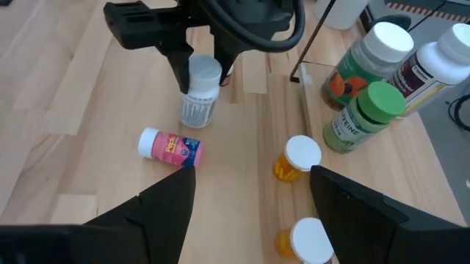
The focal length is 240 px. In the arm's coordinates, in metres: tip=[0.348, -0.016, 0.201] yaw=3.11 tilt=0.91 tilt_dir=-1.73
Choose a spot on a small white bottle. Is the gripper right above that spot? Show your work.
Small white bottle: pixel (435, 70)
Spot straight below the gripper: (213, 237)
Error right in the picture ≈ 0.249 m
Error up in the picture ≈ 0.177 m
Picture right, in the arm's axes = (cos(yaw), sin(yaw)) = (cos(3.11), sin(3.11)) = (-1.000, 0.032)
Picture up, in the arm's axes = (-sin(yaw), cos(yaw)) = (-0.032, -1.000)
Move = error right · picture right + error up · picture up = 0.249 · (-1.000, 0.032) + 0.177 · (-0.032, -1.000) = (-0.255, -0.169) m
Goal = tip + move = (0.348, -0.016) + (-0.255, -0.169) = (0.093, -0.185) m
Length of the move = √((-0.255)² + (-0.169)²) = 0.306 m
Lined up (within 0.02 m)? 0.306 ≥ 0.02, so no
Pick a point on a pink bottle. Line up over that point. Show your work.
Pink bottle: pixel (177, 149)
Spot straight below the gripper: (213, 237)
Error right in the picture ≈ -0.053 m
Error up in the picture ≈ 0.093 m
Picture right, in the arm's axes = (cos(yaw), sin(yaw)) = (cos(3.11), sin(3.11)) = (-1.000, 0.032)
Picture up, in the arm's axes = (-sin(yaw), cos(yaw)) = (-0.032, -1.000)
Move = error right · picture right + error up · picture up = -0.053 · (-1.000, 0.032) + 0.093 · (-0.032, -1.000) = (0.050, -0.095) m
Goal = tip + move = (0.348, -0.016) + (0.050, -0.095) = (0.398, -0.111) m
Length of the move = √(0.050² + (-0.095)²) = 0.107 m
Lined up before the move (within 0.02 m)? 0.107 ≥ 0.02, so no
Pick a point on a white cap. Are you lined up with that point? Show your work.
White cap: pixel (389, 43)
Spot straight below the gripper: (213, 237)
Error right in the picture ≈ 0.172 m
Error up in the picture ≈ 0.184 m
Picture right, in the arm's axes = (cos(yaw), sin(yaw)) = (cos(3.11), sin(3.11)) = (-1.000, 0.032)
Picture up, in the arm's axes = (-sin(yaw), cos(yaw)) = (-0.032, -1.000)
Move = error right · picture right + error up · picture up = 0.172 · (-1.000, 0.032) + 0.184 · (-0.032, -1.000) = (-0.178, -0.178) m
Goal = tip + move = (0.348, -0.016) + (-0.178, -0.178) = (0.170, -0.194) m
Length of the move = √((-0.178)² + (-0.178)²) = 0.252 m
Lined up (within 0.02 m)? 0.252 ≥ 0.02, so no
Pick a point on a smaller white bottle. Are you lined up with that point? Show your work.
Smaller white bottle: pixel (198, 101)
Spot straight below the gripper: (213, 237)
Error right in the picture ≈ -0.033 m
Error up in the picture ≈ 0.146 m
Picture right, in the arm's axes = (cos(yaw), sin(yaw)) = (cos(3.11), sin(3.11)) = (-1.000, 0.032)
Picture up, in the arm's axes = (-sin(yaw), cos(yaw)) = (-0.032, -1.000)
Move = error right · picture right + error up · picture up = -0.033 · (-1.000, 0.032) + 0.146 · (-0.032, -1.000) = (0.028, -0.147) m
Goal = tip + move = (0.348, -0.016) + (0.028, -0.147) = (0.376, -0.163) m
Length of the move = √(0.028² + (-0.147)²) = 0.150 m
Lined up (within 0.02 m)? 0.150 ≥ 0.02, so no
